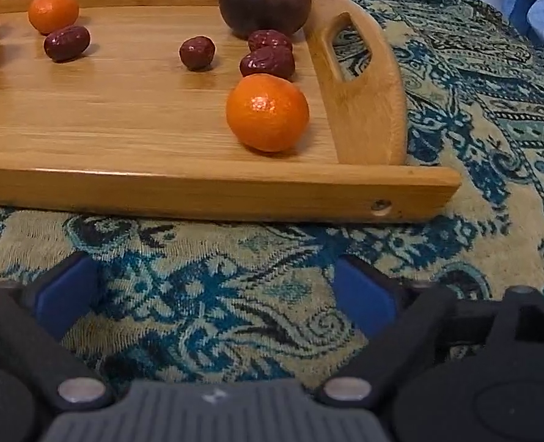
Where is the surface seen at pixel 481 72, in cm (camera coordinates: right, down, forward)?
(17.4, -11.3, 33.0)

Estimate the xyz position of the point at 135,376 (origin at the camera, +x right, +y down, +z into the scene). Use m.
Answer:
(-0.043, 0.053, 0.140)

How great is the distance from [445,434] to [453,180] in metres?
0.138

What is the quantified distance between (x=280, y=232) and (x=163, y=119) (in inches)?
3.46

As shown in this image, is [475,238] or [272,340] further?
[475,238]

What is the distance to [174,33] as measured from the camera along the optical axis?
304 millimetres

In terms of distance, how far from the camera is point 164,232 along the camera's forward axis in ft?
0.587

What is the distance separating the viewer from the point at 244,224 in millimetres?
187

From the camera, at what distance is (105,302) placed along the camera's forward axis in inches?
6.17

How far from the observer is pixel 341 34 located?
0.315 metres

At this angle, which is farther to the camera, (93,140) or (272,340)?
(93,140)

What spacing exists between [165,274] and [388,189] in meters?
0.090

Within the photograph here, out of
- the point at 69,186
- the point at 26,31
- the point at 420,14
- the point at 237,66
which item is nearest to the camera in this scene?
the point at 69,186

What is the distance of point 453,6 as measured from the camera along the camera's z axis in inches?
19.05

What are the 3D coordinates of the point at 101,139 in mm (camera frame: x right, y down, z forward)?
(-82, -38, 206)

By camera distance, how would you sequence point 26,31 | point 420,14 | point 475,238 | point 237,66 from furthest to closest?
point 420,14 > point 26,31 > point 237,66 > point 475,238

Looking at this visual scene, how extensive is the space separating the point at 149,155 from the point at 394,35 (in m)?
0.254

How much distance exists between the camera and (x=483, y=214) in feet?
0.662

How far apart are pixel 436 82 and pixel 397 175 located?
0.519 feet

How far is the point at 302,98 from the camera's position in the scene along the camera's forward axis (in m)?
0.194

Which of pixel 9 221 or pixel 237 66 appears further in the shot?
pixel 237 66

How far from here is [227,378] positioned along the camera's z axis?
14.4cm

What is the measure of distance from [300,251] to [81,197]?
9.0 cm
